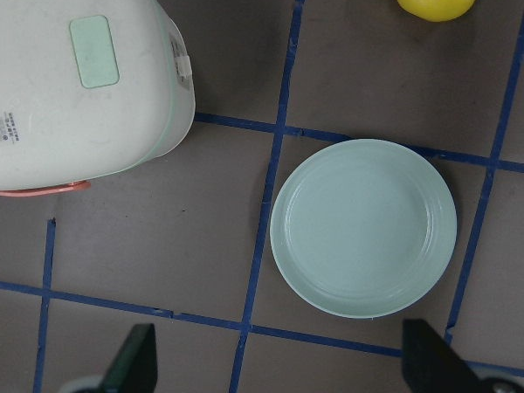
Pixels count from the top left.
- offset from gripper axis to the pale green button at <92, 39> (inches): left: 4.5; up: 5.5
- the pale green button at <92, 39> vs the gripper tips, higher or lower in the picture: higher
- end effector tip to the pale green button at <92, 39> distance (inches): 8.5
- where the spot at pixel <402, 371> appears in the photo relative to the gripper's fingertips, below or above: below
